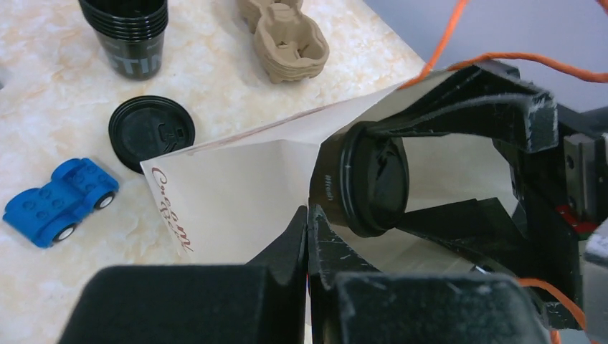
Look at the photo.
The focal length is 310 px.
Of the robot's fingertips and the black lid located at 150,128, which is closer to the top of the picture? the black lid located at 150,128
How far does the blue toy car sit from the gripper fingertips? 304mm
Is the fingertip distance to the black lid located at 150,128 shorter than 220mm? no
